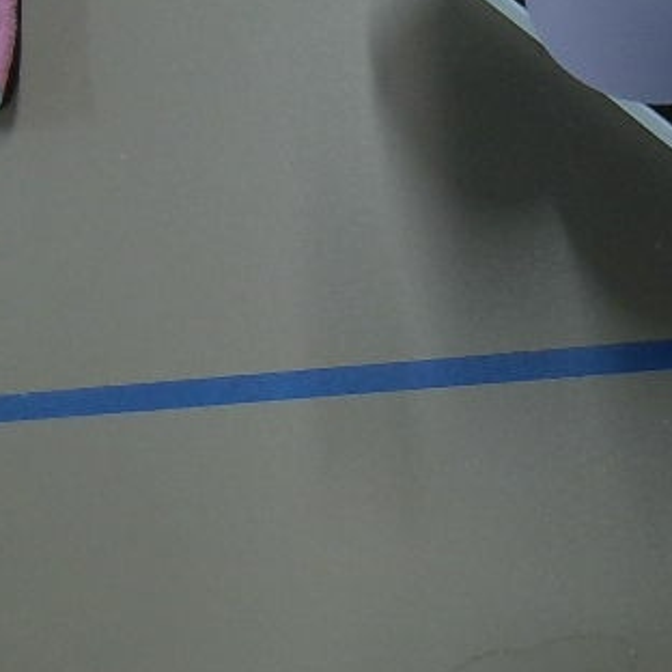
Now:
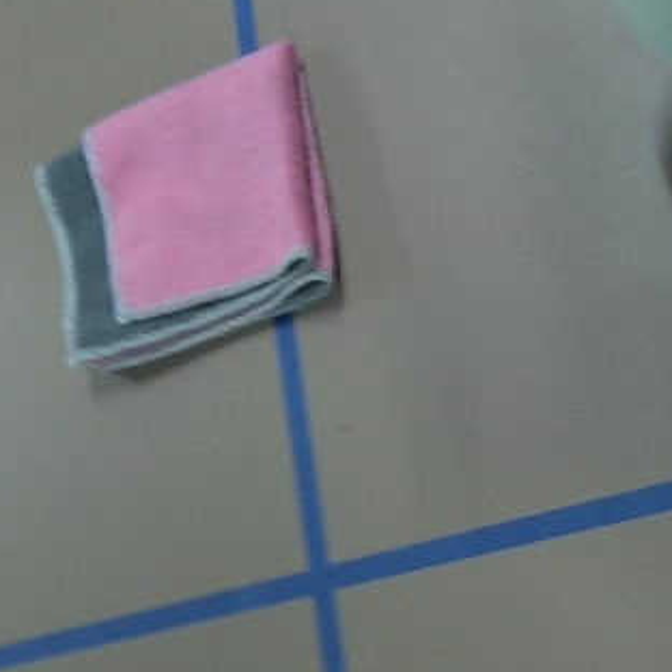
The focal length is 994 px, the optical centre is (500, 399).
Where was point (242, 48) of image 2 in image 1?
out of view
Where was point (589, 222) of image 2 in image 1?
[284, 92]
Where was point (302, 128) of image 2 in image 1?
out of view
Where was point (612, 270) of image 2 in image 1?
[298, 146]
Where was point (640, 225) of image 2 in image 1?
[335, 106]
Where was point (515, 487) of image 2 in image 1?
[155, 350]
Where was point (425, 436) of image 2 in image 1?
[72, 281]
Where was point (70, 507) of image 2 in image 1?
out of view
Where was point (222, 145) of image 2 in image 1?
out of view
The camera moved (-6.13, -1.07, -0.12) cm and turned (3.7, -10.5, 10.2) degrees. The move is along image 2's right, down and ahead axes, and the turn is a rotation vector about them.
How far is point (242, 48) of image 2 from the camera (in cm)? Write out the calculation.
In image 1: out of view, so can't triangulate
Estimated depth ≈ 45.6 cm
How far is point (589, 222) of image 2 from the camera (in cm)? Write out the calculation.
In image 1: (284, 92)
Lens distortion: small
With the camera's turn undone = (284, 92) rotated by (-3.7, 10.5, -10.2) degrees = (428, 193)
Parallax in x = 428 - 589 = -161 px
Pixels from centre = 428 - 500 = -72 px
Depth = (focal length · move right - pixels from centre · move ahead) / parallax = (994 · (-6.13) - (-72) · (-0.12)) / (-161) = (-6093.22 - 8.64) / (-161) = -6101.86 / (-161) = 37.9 cm
